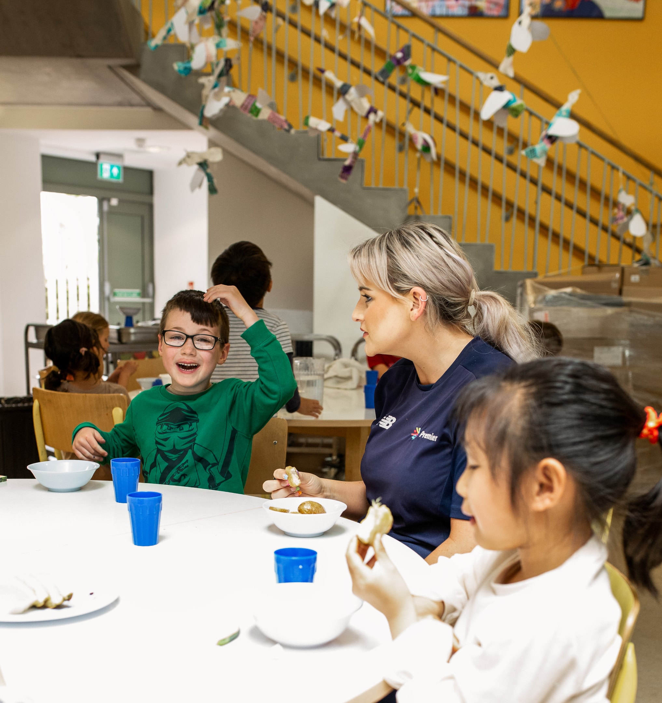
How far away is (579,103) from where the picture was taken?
6469 millimetres

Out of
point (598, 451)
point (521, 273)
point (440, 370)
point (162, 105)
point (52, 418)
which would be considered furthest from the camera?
point (162, 105)

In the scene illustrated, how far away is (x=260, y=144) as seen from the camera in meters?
4.96

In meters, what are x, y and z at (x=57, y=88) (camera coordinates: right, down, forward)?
(-2.25, -2.17, 5.64)

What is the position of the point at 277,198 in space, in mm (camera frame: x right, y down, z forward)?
(-502, -1423, 6387)

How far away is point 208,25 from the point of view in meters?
4.55

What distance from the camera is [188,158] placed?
4980mm

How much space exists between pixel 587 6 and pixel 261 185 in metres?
3.40

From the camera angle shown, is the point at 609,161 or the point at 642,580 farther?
the point at 609,161

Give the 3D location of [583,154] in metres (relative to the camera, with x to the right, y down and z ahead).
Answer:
(2.32, -1.81, 6.30)

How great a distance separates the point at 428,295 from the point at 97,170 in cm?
785

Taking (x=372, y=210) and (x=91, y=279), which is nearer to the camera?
(x=372, y=210)

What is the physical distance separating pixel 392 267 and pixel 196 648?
33.7 inches

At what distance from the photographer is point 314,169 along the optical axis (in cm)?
498

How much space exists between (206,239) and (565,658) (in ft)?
24.8

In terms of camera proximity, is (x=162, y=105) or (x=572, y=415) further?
(x=162, y=105)

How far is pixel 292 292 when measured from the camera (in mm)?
6469

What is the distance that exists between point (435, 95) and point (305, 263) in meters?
1.90

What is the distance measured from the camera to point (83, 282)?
859 centimetres

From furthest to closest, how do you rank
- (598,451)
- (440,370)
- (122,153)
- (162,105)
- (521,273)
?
(122,153) > (162,105) > (521,273) > (440,370) > (598,451)

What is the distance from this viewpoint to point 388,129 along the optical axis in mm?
5984

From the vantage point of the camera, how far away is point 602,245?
20.2 feet

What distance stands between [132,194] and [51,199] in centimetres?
98
